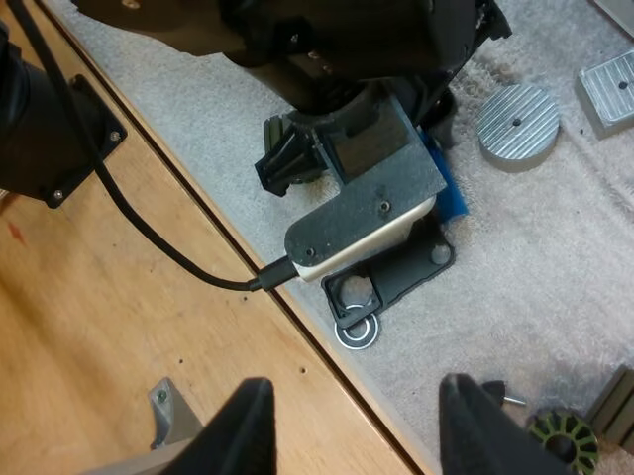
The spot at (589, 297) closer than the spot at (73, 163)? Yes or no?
yes
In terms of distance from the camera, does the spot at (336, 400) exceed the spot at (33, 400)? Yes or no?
no
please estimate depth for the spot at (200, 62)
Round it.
approximately 49cm
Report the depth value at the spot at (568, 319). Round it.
approximately 38cm
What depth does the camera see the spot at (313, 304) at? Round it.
approximately 43cm
